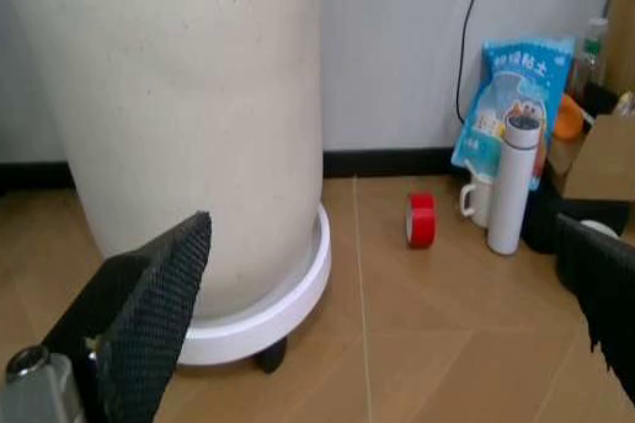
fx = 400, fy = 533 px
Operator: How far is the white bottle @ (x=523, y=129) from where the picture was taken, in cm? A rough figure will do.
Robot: 76 centimetres
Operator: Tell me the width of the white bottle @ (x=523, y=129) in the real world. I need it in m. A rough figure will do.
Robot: 0.07 metres
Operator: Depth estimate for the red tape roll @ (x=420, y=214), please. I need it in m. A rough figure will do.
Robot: 0.85 metres
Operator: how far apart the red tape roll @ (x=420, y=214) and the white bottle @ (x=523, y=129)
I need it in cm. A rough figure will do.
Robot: 24 centimetres
